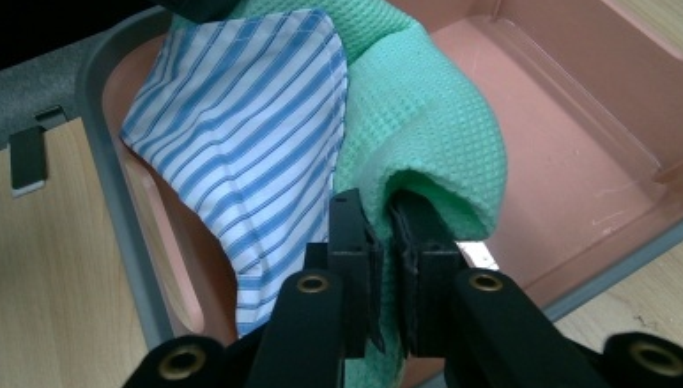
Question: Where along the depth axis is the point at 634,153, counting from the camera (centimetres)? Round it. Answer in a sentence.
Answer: The point at 634,153 is at a depth of 22 centimetres.

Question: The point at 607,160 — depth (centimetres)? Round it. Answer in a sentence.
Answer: From the lens, the point at 607,160 is about 22 centimetres away.

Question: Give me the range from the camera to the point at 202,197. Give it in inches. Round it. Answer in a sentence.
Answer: The point at 202,197 is at a depth of 5 inches.

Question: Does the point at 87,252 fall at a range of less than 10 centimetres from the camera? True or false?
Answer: false

